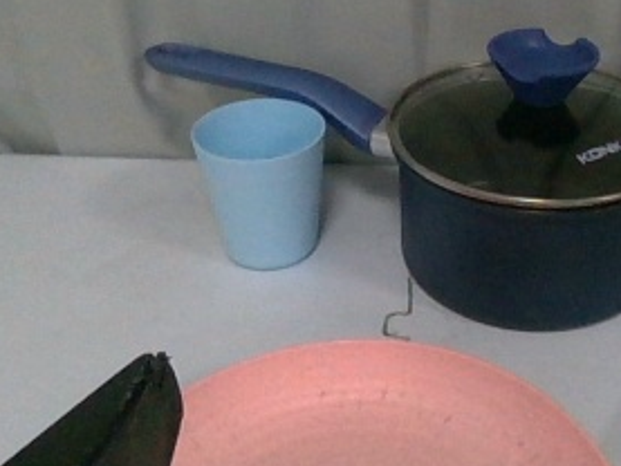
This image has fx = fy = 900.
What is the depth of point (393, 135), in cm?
51.1
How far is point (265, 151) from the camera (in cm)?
55.9
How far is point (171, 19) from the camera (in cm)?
58.3
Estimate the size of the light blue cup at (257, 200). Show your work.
Actual size ≈ 10.3 cm
Opposite edges: (257, 99), (257, 267)
Size in pixels = 267 - 99 = 168 px
